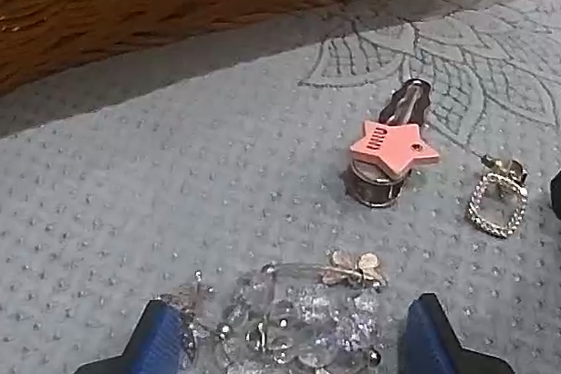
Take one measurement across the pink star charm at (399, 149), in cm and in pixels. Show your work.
Real size ≈ 1.9 cm
Edge pixels: (363, 131), (427, 164)
Size in the image = √((427 − 363)² + (164 − 131)²) = 72 px
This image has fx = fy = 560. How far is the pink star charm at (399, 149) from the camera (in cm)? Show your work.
Distance = focal length × real size / size in the image = 560 × 1.9 / 72 = 14.8 cm
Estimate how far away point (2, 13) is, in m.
0.14
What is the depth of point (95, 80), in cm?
18.4
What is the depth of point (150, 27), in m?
0.19
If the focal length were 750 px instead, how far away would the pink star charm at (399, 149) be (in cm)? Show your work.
Distance = focal length × real size / size in the image = 750 × 1.9 / 72 = 19.8 cm
